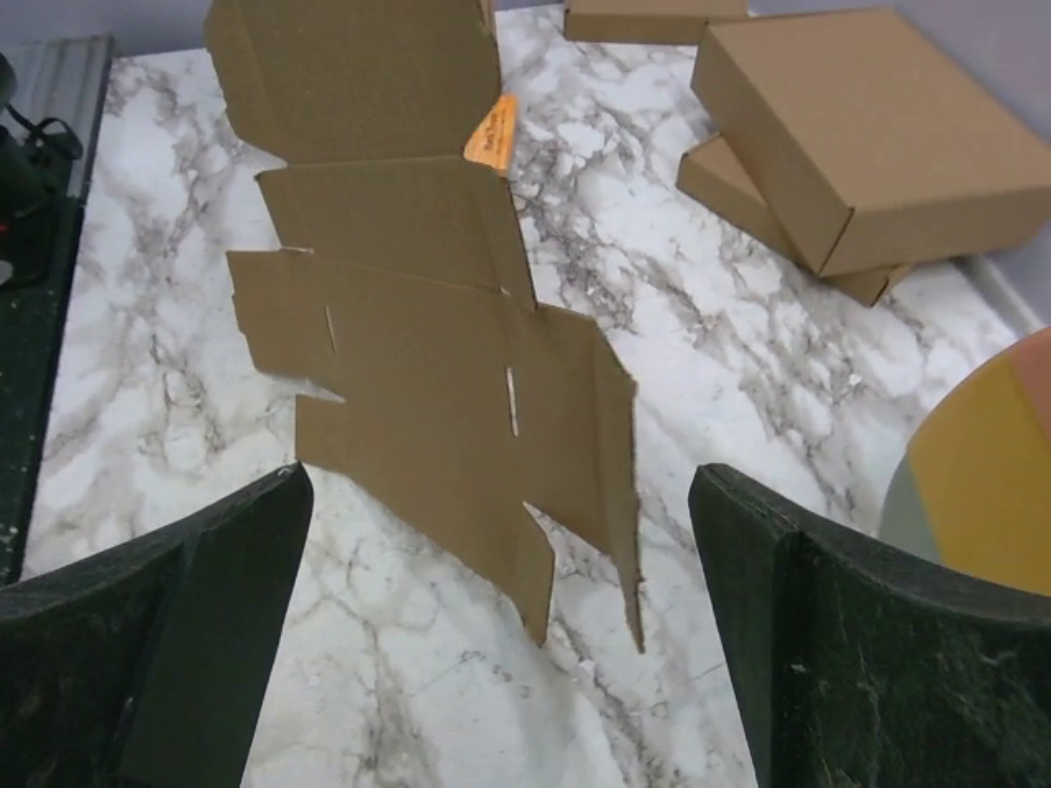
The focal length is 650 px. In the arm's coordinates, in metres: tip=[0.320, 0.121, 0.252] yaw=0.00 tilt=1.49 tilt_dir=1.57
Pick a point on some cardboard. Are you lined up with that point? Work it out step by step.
Cardboard: at (486, 403)
Where the gripper would land, going straight down: (506, 687)
Error right in the image ≈ -0.007 m
Error up in the image ≈ 0.088 m
Image right, in the arm's axes = (cos(yaw), sin(yaw)) = (cos(0.00), sin(0.00)) = (1.000, 0.000)
Image up, in the arm's axes = (-sin(yaw), cos(yaw)) = (0.000, 1.000)
Move = error right · image right + error up · image up = -0.007 · (1.000, 0.000) + 0.088 · (0.000, 1.000) = (-0.007, 0.088) m
Target = tip + move = (0.320, 0.121) + (-0.007, 0.088) = (0.313, 0.209) m
Length of the move = √((-0.007)² + 0.088²) = 0.088 m
Lined up (within 0.02 m)? 0.088 ≥ 0.02, so no
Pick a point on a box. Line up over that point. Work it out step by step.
Box: at (881, 156)
Where the gripper would land, going straight down: (506, 687)
Error right in the image ≈ 0.269 m
Error up in the image ≈ 0.331 m
Image right, in the arm's axes = (cos(yaw), sin(yaw)) = (cos(0.00), sin(0.00)) = (1.000, 0.000)
Image up, in the arm's axes = (-sin(yaw), cos(yaw)) = (0.000, 1.000)
Move = error right · image right + error up · image up = 0.269 · (1.000, 0.000) + 0.331 · (0.000, 1.000) = (0.269, 0.331) m
Target = tip + move = (0.320, 0.121) + (0.269, 0.331) = (0.589, 0.452) m
Length of the move = √(0.269² + 0.331²) = 0.427 m
Lined up before the move (within 0.02 m)? 0.427 ≥ 0.02, so no
